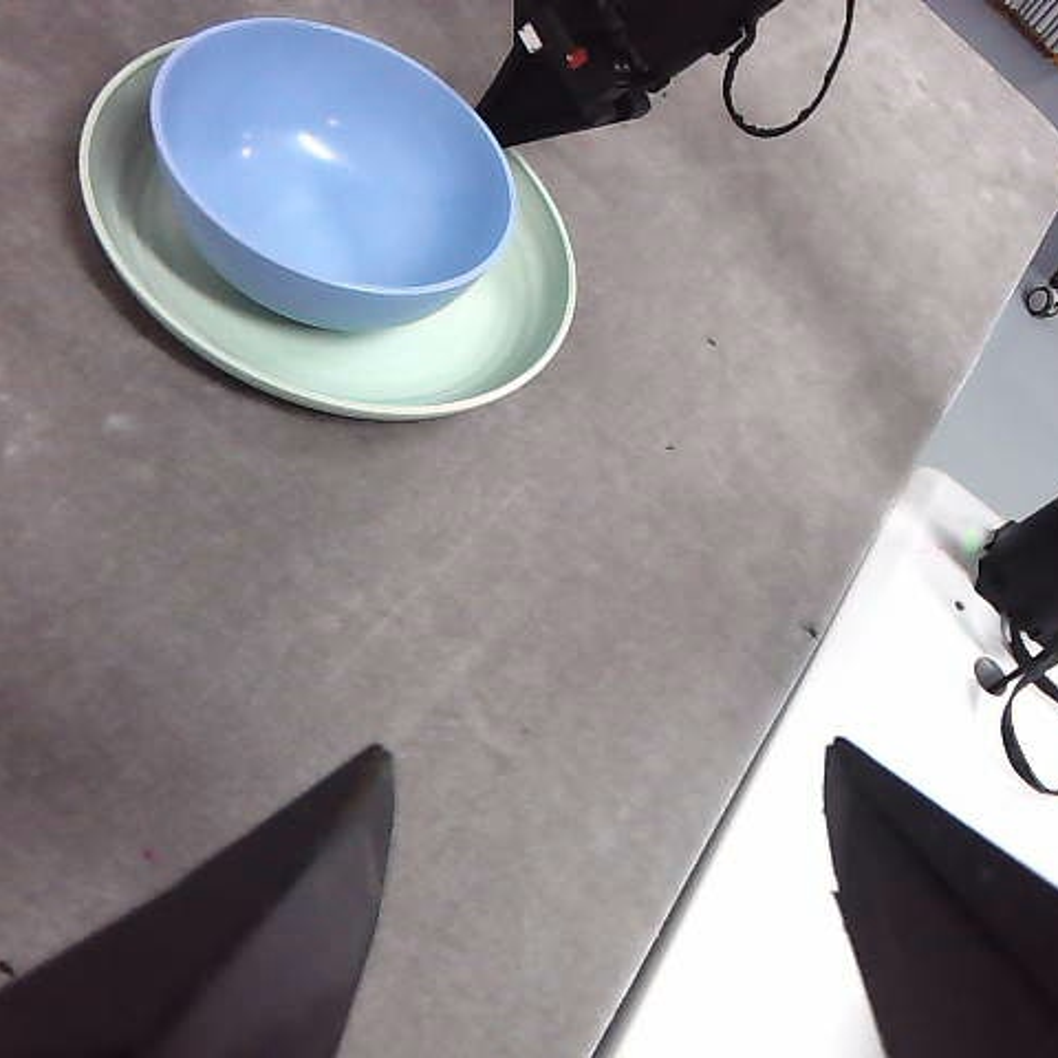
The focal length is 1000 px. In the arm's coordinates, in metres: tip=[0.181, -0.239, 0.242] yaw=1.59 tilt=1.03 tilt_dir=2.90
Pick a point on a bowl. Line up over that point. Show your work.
Bowl: pixel (333, 166)
Going straight down, the gripper lands at: (317, 1045)
Error right in the picture ≈ -0.052 m
Error up in the picture ≈ 0.346 m
Picture right, in the arm's axes = (cos(yaw), sin(yaw)) = (cos(1.59), sin(1.59)) = (-0.019, 1.000)
Picture up, in the arm's axes = (-sin(yaw), cos(yaw)) = (-1.000, -0.019)
Move = error right · picture right + error up · picture up = -0.052 · (-0.019, 1.000) + 0.346 · (-1.000, -0.019) = (-0.345, -0.059) m
Target = tip + move = (0.181, -0.239) + (-0.345, -0.059) = (-0.164, -0.298) m
Length of the move = √((-0.345)² + (-0.059)²) = 0.350 m
Lined up before moving (within 0.02 m)? 0.350 ≥ 0.02, so no
